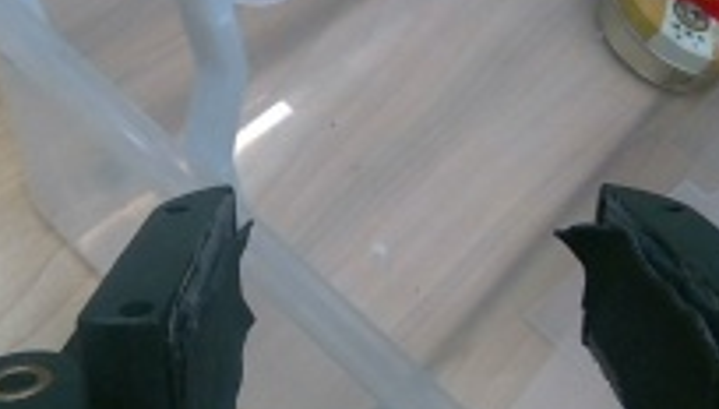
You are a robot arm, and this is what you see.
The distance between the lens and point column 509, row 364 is 258 millimeters.
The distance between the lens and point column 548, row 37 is 341 millimeters.
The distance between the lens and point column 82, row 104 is 152 millimeters.
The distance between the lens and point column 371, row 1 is 324 millimeters.
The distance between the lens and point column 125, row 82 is 273 millimeters.
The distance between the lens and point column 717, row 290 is 81 millimeters.
